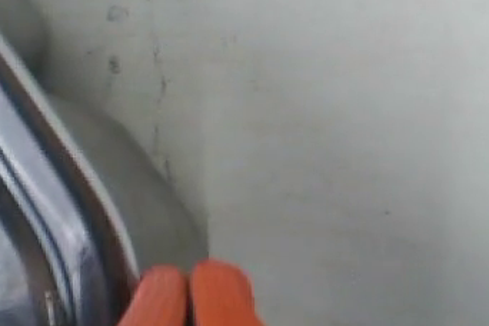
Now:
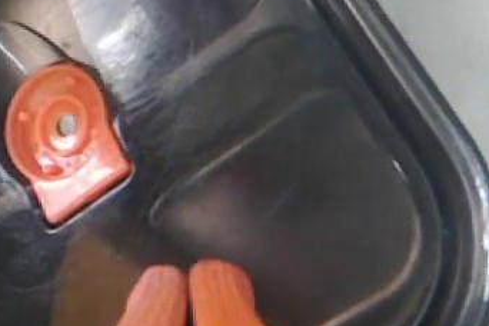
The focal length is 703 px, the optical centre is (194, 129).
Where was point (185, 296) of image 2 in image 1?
on the gripper
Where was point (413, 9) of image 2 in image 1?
[158, 10]
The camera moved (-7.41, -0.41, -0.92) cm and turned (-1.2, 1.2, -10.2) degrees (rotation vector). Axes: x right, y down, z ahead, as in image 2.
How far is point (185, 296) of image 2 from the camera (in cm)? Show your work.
Match in image 1: it moves with the camera, so can't triangulate
Estimated depth ≈ 10.2 cm
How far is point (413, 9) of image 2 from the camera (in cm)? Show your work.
Match in image 1: (158, 10)
Lens distortion: small
Without the rotation = (158, 10) rotated by (1.2, -1.2, 10.2) degrees = (166, -11)
Parallax in x = 166 - 413 = -247 px
Pixels from centre = 166 - 194 = -28 px
Depth = (focal length × move right - pixels from centre × move ahead) / parallax = (703 × (-7.41) - (-28) × (-0.92)) / (-247) = (-5209.23 - 25.76) / (-247) = -5234.99 / (-247) = 21.2 cm
